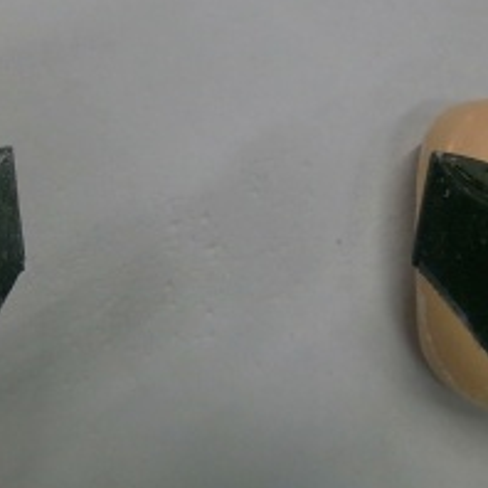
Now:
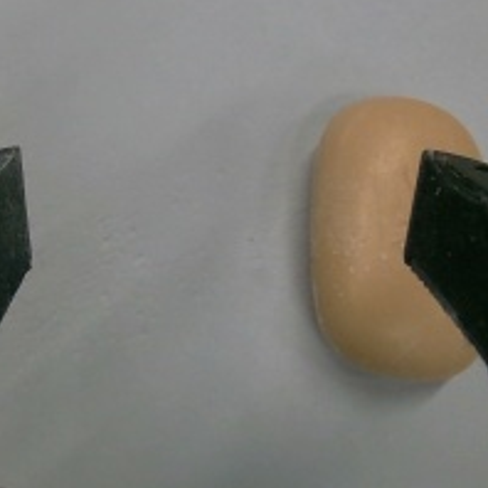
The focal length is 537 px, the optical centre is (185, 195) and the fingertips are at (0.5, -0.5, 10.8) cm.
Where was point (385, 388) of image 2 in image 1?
out of view
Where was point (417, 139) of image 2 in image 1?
out of view
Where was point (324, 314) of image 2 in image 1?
[431, 332]
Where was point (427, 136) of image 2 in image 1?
out of view
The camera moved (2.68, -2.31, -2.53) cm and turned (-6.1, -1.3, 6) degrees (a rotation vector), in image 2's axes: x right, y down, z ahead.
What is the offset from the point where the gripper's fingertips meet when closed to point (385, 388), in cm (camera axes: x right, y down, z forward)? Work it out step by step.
Same point in image 1: out of view, so can't triangulate
Estimated depth ≈ 17.0 cm
Right of the camera = (x - centre x) * depth / focal length = (385 - 185) * 17.0 / 537 = 6.3 cm
Down from the camera = (y - centre y) * depth / focal length = (388 - 195) * 17.0 / 537 = 6.1 cm
Offset = (right, down, depth) - fingertips = (6.3, 6.1, 17.0) - (0.5, -0.5, 10.8) = (5.8, 6.6, 6.2) cm
If I closed now, would that point be between the fingertips? no
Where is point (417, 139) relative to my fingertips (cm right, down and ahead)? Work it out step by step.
Same point in image 1: out of view, so can't triangulate
Estimated depth ≈ 17.6 cm
Right of the camera = (x - centre x) * depth / focal length = (417 - 185) * 17.6 / 537 = 7.6 cm
Down from the camera = (y - centre y) * depth / focal length = (139 - 195) * 17.6 / 537 = -1.8 cm
Offset = (right, down, depth) - fingertips = (7.6, -1.8, 17.6) - (0.5, -0.5, 10.8) = (7.1, -1.3, 6.8) cm
If I closed now, would that point be between the fingertips? no
